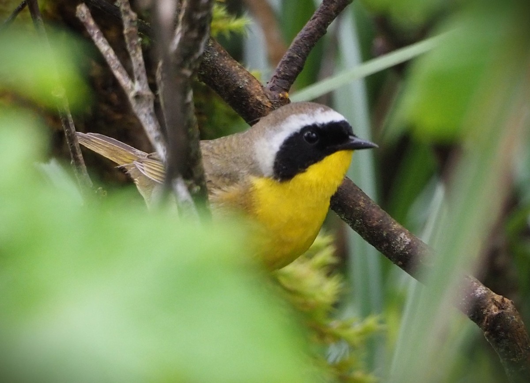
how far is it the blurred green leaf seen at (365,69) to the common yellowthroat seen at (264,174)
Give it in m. 0.078m
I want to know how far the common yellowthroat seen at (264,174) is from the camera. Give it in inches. 14.5in
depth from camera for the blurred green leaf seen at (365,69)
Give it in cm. 41.7cm
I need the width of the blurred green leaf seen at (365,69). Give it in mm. 6mm
